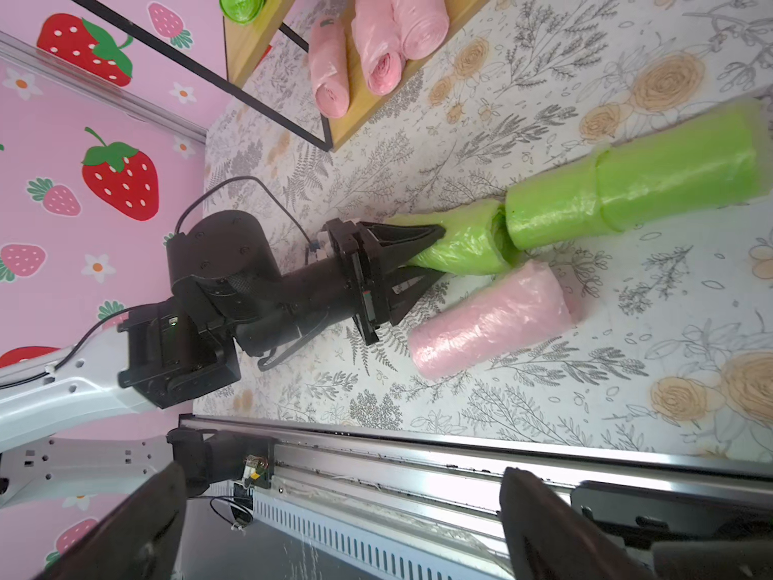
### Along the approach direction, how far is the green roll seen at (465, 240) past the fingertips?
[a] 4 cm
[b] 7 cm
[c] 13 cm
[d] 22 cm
d

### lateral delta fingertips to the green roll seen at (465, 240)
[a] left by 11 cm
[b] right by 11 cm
b

